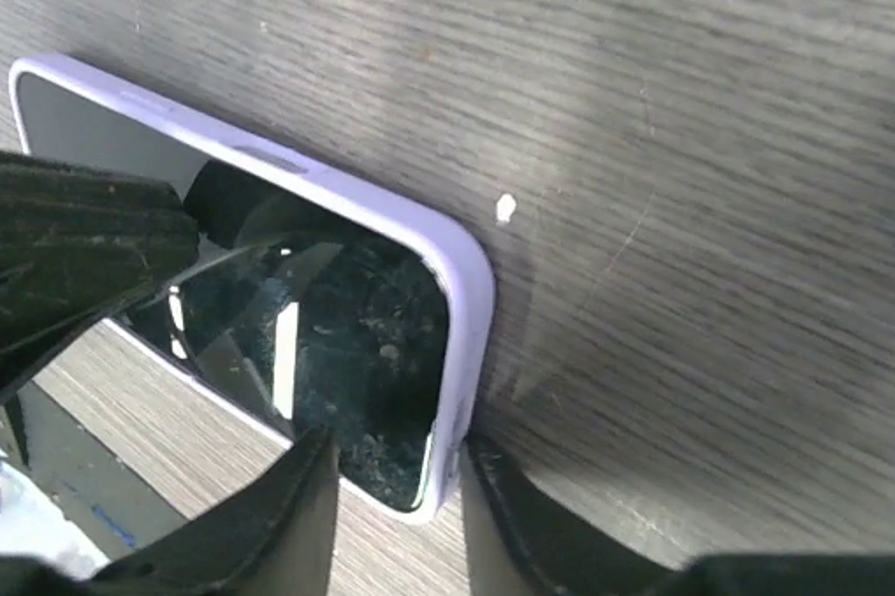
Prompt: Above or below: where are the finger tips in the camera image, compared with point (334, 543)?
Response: above

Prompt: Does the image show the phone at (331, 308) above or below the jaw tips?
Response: above

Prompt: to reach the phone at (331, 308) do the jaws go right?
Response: no

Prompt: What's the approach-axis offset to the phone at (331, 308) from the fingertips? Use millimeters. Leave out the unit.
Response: 18

